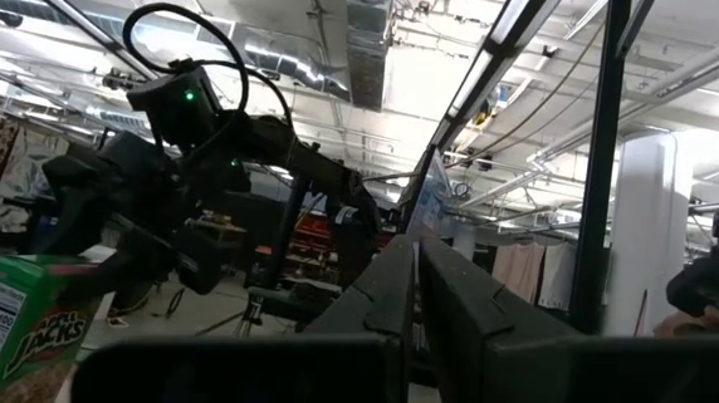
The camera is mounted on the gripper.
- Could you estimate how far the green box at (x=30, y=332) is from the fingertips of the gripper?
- 34.3 cm
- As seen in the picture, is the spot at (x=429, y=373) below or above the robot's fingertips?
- below
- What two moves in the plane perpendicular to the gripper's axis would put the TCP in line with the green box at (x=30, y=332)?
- left: 27.0 cm; down: 15.3 cm
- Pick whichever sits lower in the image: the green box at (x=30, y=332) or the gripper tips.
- the green box at (x=30, y=332)
